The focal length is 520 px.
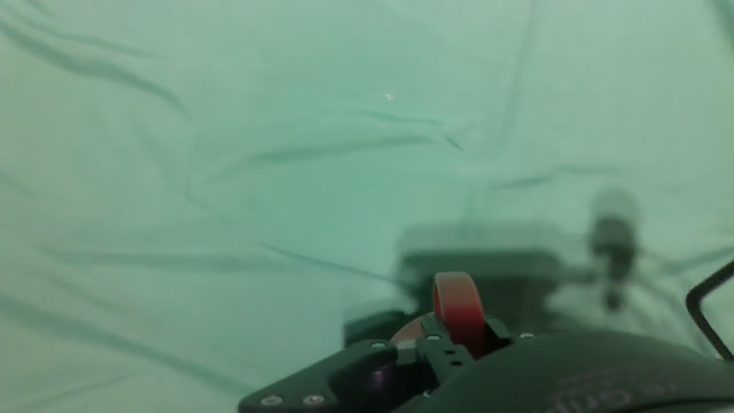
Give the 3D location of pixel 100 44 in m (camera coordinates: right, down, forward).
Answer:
(-0.169, -0.102, 0.322)

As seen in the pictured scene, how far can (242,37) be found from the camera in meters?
0.32

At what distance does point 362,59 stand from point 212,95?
95 mm

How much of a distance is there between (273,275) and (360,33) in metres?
0.16

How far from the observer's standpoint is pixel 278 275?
32.2 cm

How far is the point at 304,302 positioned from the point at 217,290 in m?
0.06

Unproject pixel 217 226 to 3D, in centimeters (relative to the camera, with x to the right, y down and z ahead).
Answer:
(-9.8, 1.1, 32.2)

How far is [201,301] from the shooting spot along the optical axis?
32.4 cm

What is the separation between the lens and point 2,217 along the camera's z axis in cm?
32.8

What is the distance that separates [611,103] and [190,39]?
0.844 ft

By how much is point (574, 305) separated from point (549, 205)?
0.205 feet

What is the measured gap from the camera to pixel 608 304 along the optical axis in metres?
0.32

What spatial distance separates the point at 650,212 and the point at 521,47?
125mm

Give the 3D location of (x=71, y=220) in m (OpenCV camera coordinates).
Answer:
(-0.189, 0.008, 0.326)

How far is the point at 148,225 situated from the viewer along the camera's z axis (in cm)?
32.4

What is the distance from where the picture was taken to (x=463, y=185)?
12.41 inches

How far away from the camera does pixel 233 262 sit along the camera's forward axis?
323mm

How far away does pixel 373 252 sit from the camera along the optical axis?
31.9 centimetres
